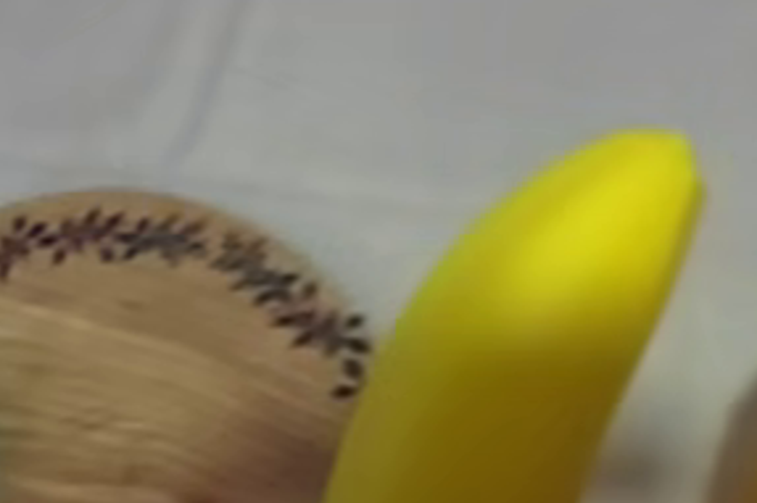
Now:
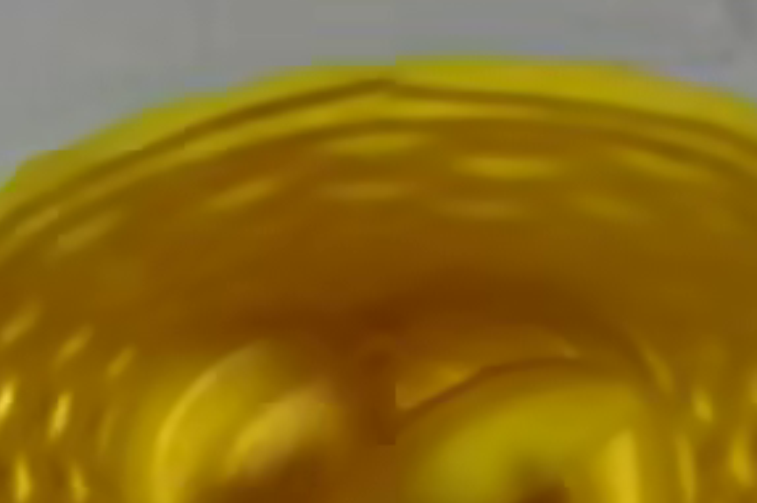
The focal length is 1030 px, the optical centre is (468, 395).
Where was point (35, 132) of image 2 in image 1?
out of view
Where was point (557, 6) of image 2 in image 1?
out of view
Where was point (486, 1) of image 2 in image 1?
out of view
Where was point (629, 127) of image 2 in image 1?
out of view
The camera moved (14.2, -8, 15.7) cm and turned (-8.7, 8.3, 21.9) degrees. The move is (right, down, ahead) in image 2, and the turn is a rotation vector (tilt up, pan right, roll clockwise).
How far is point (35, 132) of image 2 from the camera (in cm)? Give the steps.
Match in image 1: out of view, so can't triangulate
Depth ≈ 25.1 cm
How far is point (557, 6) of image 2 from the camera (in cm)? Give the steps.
Match in image 1: out of view, so can't triangulate
Depth ≈ 26.9 cm
